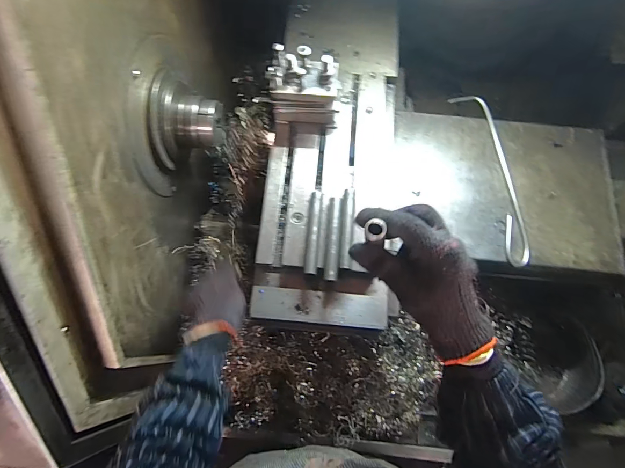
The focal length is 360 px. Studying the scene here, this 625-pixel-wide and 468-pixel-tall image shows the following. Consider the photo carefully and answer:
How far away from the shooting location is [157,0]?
49.4cm

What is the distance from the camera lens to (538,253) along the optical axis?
24.88 inches

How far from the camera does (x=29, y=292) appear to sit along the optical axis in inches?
11.51

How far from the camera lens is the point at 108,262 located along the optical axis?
0.424 metres

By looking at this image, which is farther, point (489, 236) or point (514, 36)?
point (514, 36)

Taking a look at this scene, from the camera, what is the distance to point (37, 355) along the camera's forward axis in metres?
0.308

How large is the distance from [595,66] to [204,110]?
0.883 meters

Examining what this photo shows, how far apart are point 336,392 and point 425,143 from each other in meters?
0.480

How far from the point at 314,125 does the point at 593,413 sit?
0.807 metres

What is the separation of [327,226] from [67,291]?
327mm

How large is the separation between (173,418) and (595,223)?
755 mm

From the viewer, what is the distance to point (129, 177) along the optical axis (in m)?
0.455

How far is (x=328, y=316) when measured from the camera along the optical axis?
531 mm

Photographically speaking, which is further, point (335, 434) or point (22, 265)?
point (335, 434)

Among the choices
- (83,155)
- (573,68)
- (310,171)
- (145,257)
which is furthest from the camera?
(573,68)

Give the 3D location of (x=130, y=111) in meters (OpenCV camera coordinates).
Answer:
(-0.225, -0.152, 0.445)

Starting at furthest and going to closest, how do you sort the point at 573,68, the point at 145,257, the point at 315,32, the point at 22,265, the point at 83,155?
the point at 573,68, the point at 315,32, the point at 145,257, the point at 83,155, the point at 22,265

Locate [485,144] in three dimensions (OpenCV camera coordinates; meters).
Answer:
(0.334, -0.174, 0.694)

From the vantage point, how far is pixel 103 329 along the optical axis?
381 mm

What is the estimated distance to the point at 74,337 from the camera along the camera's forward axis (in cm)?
37.1

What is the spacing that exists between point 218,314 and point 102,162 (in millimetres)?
246

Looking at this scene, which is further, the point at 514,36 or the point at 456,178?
the point at 514,36

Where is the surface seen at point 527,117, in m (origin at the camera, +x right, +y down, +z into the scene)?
(0.593, -0.323, 0.992)
